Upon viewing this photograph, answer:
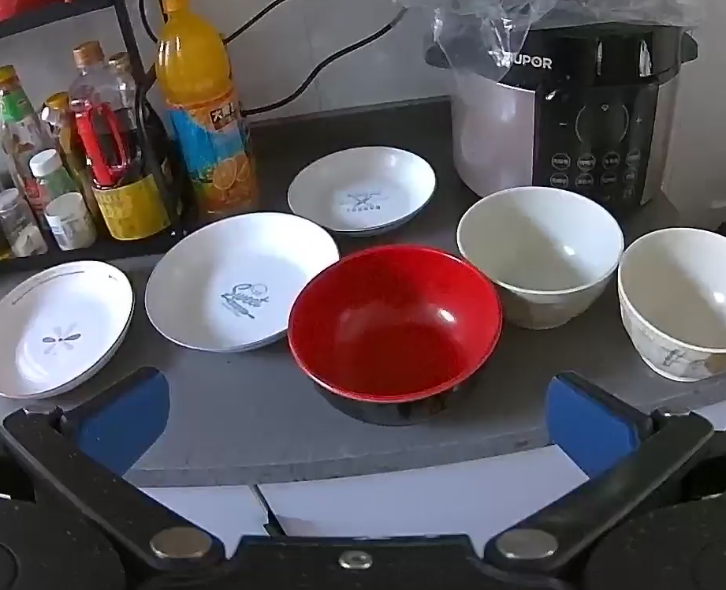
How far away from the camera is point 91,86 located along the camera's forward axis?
0.564 m

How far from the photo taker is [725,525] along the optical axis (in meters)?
0.056

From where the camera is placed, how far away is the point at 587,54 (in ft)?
1.481

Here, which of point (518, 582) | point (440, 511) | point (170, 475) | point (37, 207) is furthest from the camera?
point (37, 207)

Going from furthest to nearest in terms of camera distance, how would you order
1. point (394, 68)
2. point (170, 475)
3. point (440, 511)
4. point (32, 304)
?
point (394, 68) → point (32, 304) → point (440, 511) → point (170, 475)

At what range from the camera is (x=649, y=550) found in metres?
0.054

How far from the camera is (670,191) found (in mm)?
937

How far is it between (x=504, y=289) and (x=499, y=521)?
255 mm

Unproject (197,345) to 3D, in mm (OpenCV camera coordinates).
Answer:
(-155, 50, 535)

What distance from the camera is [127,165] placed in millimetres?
612

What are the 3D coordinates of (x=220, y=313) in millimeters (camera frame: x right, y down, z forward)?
(-146, 20, 587)

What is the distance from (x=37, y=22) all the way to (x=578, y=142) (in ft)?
1.863

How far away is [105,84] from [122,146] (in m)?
0.074

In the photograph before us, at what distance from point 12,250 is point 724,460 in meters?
0.810

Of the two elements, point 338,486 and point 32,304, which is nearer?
point 338,486

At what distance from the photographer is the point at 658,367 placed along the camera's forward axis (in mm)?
450

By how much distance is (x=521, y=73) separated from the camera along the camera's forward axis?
487 mm

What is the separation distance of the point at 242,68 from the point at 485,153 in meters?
0.366

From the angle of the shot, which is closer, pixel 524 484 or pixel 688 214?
pixel 524 484

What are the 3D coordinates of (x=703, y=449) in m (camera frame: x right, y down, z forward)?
(0.051, 0.024, 0.076)

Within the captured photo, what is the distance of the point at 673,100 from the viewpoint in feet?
1.715

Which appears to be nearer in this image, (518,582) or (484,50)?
(518,582)

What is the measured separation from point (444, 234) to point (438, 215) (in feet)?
0.121
